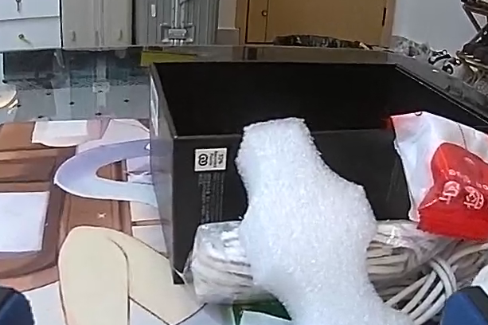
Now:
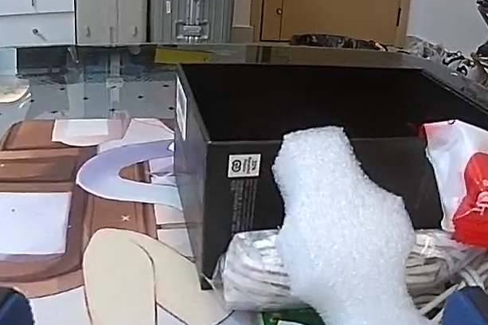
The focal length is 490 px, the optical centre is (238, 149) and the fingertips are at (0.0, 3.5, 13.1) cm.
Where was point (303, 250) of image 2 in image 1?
[263, 238]
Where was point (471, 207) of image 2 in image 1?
[437, 196]
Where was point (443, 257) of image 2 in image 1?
[411, 247]
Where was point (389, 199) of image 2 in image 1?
[350, 188]
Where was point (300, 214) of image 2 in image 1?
[259, 204]
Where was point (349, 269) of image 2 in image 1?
[308, 257]
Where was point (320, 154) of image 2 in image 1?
[280, 145]
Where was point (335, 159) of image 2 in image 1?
[295, 150]
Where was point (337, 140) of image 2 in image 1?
[298, 131]
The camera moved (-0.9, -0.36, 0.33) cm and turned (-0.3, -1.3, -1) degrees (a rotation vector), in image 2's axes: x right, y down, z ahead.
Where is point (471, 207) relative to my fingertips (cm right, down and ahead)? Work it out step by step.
In image 1: (437, 196)
Lens distortion: too large to triangulate
Depth by eye ≈ 16.6 cm
Right of the camera ≈ 8.6 cm
Down from the camera ≈ 2.1 cm
Offset = (right, down, depth) - fingertips = (8.6, 2.1, 16.6) - (0.0, 3.5, 13.1) = (8.6, -1.4, 3.5) cm
Would the fingertips close on that exact spot? no
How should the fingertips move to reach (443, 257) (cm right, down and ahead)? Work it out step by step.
In image 1: (411, 247)
Lens distortion: too large to triangulate
Depth by eye ≈ 17.2 cm
Right of the camera ≈ 7.8 cm
Down from the camera ≈ 4.1 cm
Offset = (right, down, depth) - fingertips = (7.8, 4.1, 17.2) - (0.0, 3.5, 13.1) = (7.8, 0.6, 4.1) cm
Would the fingertips close on that exact spot? no
